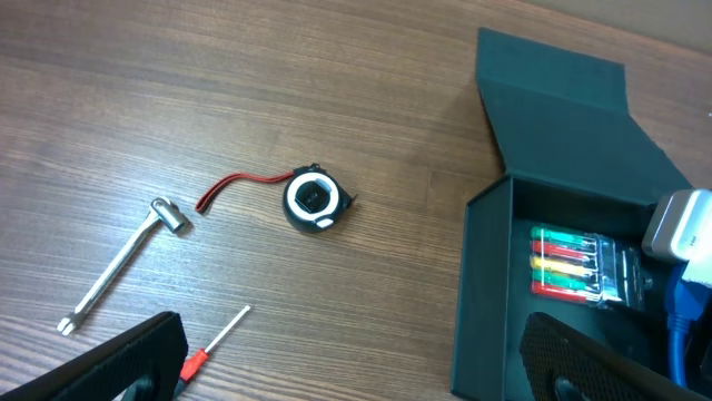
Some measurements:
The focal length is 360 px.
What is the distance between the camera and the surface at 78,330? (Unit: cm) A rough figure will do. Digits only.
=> 29
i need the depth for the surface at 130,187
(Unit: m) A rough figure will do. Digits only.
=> 0.33
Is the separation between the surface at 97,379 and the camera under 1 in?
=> no
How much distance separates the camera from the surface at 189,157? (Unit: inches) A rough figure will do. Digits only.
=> 14
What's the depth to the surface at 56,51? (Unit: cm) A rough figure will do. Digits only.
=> 37
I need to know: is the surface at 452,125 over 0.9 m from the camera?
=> no
